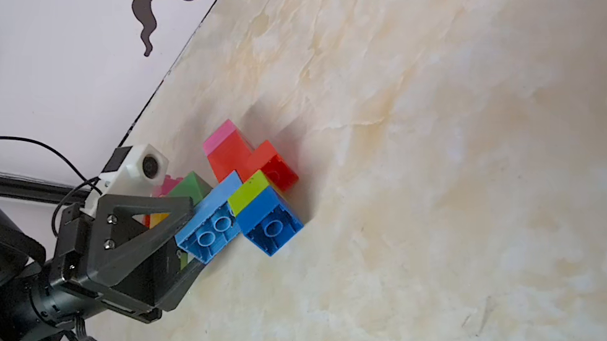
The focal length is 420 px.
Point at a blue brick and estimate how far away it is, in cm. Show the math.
Location: (211, 228)
Edge pixels: (200, 202), (234, 236)
Size in the image = √((234 - 200)² + (236 - 202)²) = 48 px
Actual size ≈ 3.6 cm
Depth = focal length × actual size / size in the image = 420 × 3.6 / 48 = 31.5 cm
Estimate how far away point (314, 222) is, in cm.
29.4
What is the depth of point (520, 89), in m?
0.192
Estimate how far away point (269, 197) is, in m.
0.286
